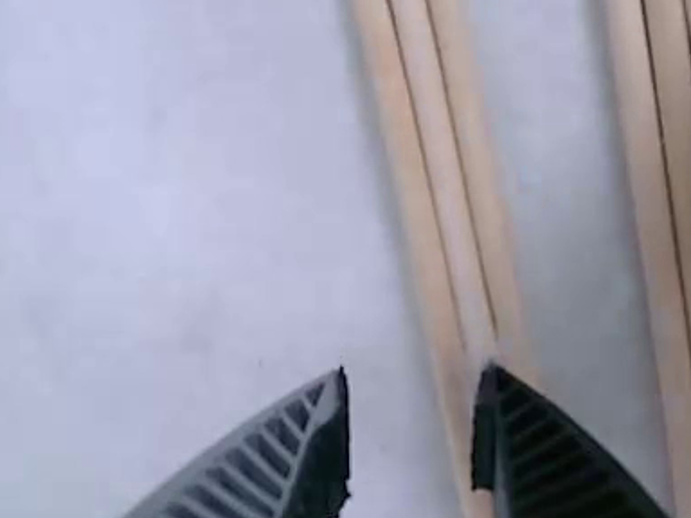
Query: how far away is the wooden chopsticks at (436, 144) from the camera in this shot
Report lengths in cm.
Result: Looks like 13.7 cm.
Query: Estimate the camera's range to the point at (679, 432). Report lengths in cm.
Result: Around 13.2 cm.
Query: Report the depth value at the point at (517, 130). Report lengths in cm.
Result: That's 13.5 cm.
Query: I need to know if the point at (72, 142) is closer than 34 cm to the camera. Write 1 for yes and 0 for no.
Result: 1
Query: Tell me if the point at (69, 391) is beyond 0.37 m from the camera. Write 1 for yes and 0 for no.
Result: 0
